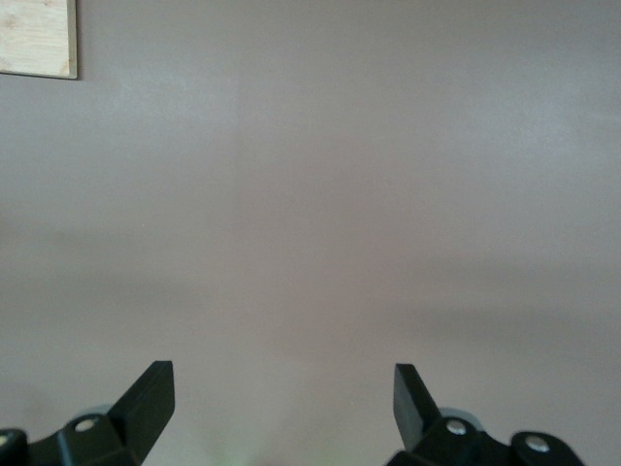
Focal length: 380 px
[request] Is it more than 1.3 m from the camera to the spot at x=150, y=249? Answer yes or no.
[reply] No.
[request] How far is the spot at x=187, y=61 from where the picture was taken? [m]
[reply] Approx. 0.518 m.
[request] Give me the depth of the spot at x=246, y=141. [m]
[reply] Approx. 0.535 m.
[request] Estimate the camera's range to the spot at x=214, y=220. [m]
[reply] Approx. 0.560 m.
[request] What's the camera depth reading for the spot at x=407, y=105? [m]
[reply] Approx. 0.511 m.
